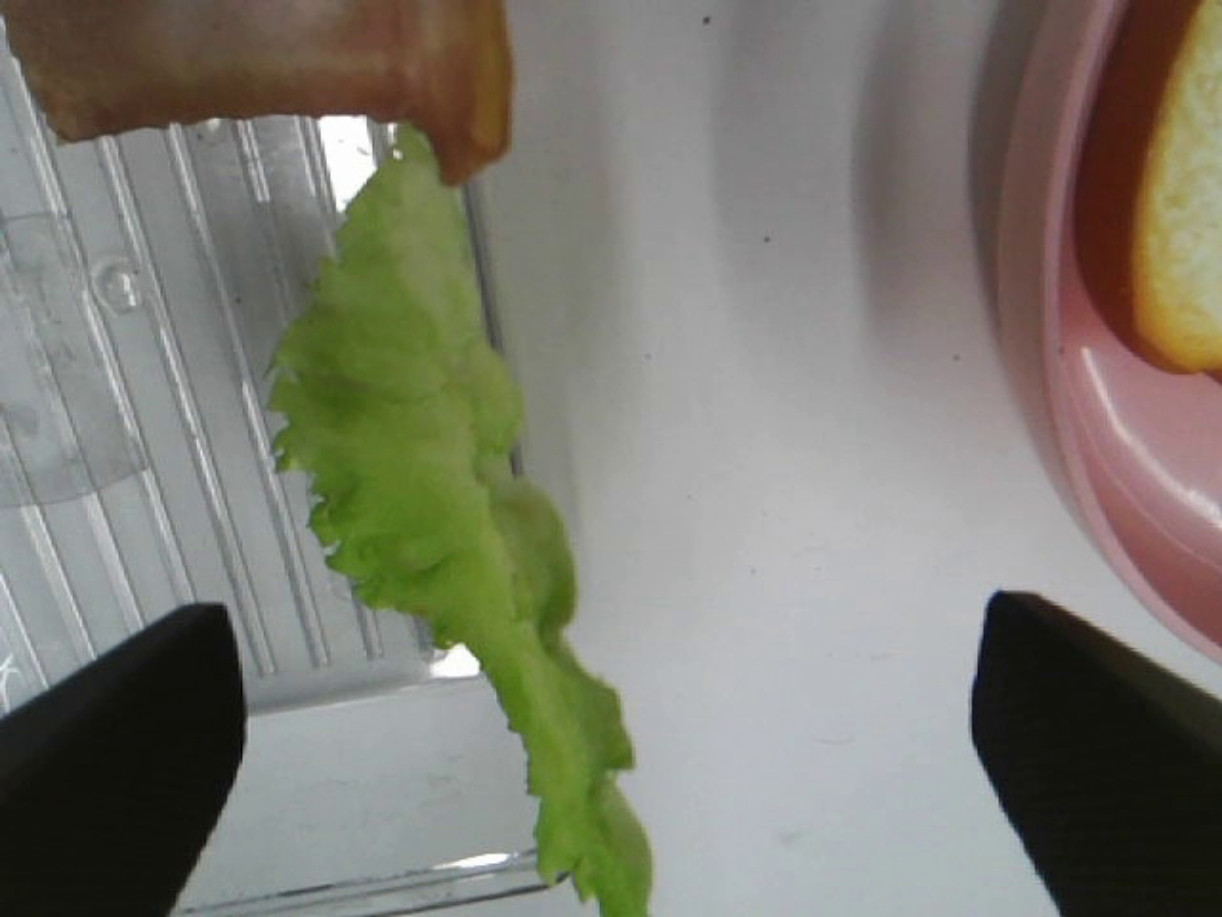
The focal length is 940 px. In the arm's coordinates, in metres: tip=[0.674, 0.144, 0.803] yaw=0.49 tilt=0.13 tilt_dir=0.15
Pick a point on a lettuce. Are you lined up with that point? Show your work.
Lettuce: pixel (422, 497)
Spot straight below the gripper: (559, 434)
Gap right in the image ≈ -0.026 m
Gap up in the image ≈ -0.006 m
Image right, in the arm's axes = (cos(yaw), sin(yaw)) = (cos(0.49), sin(0.49)) = (0.882, 0.471)
Image up, in the arm's axes = (-sin(yaw), cos(yaw)) = (-0.471, 0.882)
Move = gap right · image right + gap up · image up = -0.026 · (0.882, 0.471) + (-0.006) · (-0.471, 0.882) = (-0.020, -0.018) m
Goal = tip + move = (0.674, 0.144) + (-0.020, -0.018) = (0.654, 0.126) m
Distance to move = √((-0.020)² + (-0.018)²) = 0.027 m
Lined up (within 0.02 m)? 0.027 ≥ 0.02, so no
